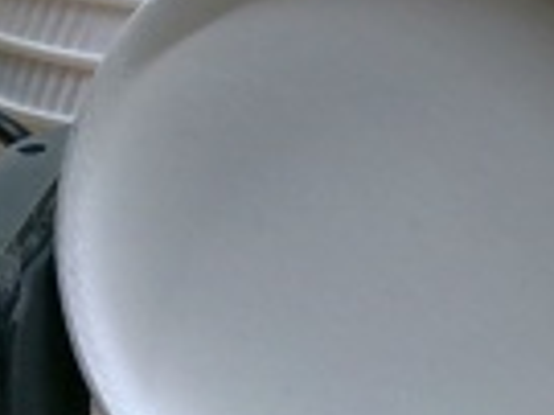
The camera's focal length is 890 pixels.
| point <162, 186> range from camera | 9 cm |
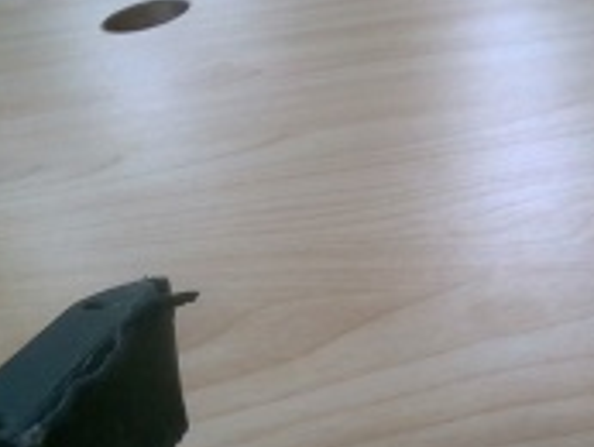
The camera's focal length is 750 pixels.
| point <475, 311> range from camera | 19 cm |
